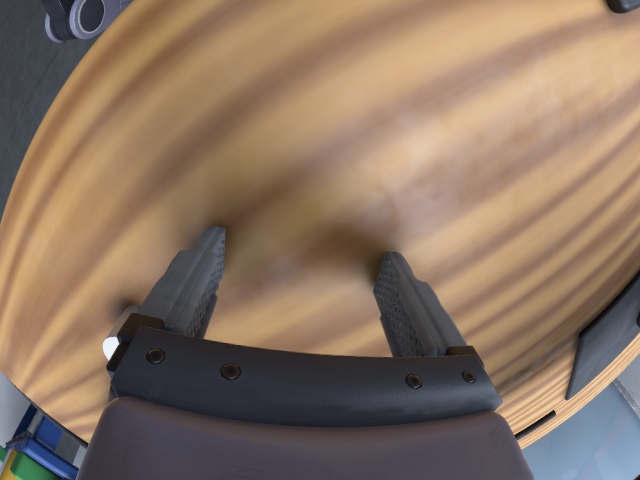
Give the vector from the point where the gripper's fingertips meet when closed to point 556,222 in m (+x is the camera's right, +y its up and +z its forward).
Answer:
(0.179, 0.025, 0.001)

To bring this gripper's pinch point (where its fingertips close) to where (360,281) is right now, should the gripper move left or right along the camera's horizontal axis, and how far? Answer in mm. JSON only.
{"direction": "right", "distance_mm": 32}

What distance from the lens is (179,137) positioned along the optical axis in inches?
4.68

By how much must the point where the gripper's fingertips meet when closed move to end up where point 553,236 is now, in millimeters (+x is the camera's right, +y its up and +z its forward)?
(180, 15, 6)

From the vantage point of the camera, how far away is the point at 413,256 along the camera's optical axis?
0.16 m

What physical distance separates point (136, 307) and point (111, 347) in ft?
0.11

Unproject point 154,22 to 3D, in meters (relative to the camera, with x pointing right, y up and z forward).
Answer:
(-0.080, 0.105, 0.091)

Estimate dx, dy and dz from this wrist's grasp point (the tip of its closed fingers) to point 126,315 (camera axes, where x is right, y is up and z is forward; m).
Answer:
(-0.117, -0.037, -0.003)

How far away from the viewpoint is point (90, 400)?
221 millimetres

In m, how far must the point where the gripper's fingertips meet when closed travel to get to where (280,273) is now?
0.01

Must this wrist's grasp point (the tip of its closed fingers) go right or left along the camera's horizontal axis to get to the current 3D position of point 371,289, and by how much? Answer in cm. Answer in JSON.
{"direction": "right", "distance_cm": 3.9}

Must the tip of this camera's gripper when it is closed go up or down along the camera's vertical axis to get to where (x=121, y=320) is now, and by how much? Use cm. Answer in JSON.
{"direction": "down", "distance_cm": 4.0}

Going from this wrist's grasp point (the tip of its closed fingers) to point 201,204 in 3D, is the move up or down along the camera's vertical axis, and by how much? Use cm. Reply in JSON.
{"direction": "up", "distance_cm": 3.0}

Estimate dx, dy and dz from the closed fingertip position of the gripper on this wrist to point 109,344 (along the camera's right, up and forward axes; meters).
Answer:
(-0.121, -0.052, -0.020)

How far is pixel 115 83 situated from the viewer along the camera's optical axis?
4.00 inches

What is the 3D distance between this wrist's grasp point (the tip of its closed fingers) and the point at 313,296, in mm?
24

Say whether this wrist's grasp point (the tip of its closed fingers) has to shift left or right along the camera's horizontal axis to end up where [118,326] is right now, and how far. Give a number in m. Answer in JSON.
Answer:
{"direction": "left", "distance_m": 0.117}

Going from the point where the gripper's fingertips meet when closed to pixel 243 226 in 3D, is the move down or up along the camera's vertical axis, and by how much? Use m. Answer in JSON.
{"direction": "up", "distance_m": 0.019}
